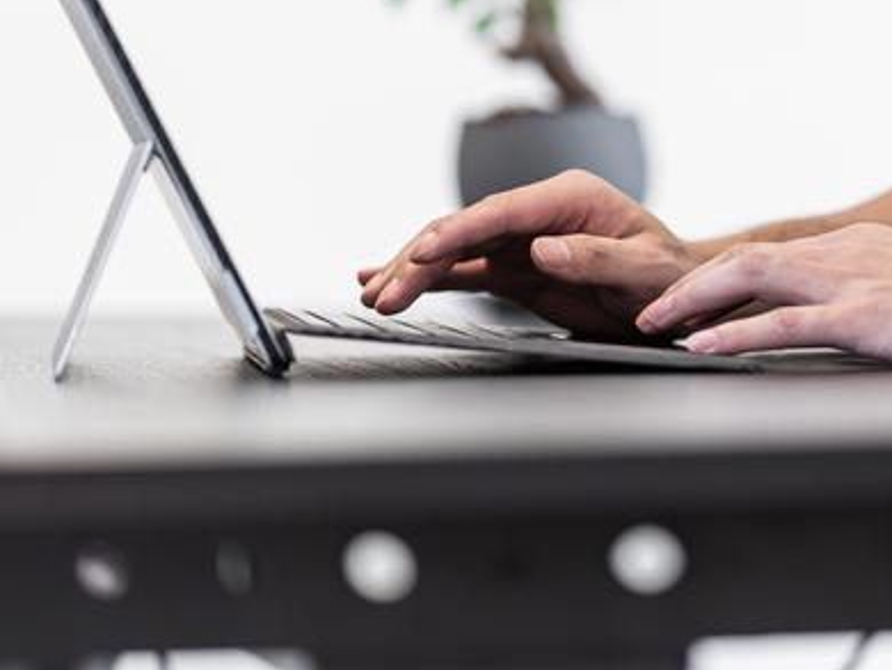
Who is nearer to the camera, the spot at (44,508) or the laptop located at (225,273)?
That's the spot at (44,508).
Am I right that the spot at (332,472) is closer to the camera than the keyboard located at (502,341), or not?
Yes
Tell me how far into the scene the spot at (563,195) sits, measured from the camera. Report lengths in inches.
Maybe 52.1 in.
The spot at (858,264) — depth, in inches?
About 44.9 in.
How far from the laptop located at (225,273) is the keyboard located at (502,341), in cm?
That's roughly 10.9 cm.
